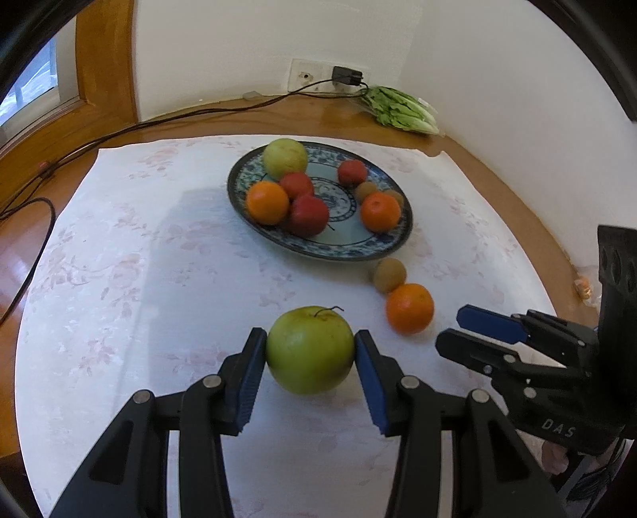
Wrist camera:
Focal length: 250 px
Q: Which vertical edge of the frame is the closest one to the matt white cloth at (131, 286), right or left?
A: left
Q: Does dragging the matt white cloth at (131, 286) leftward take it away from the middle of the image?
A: yes
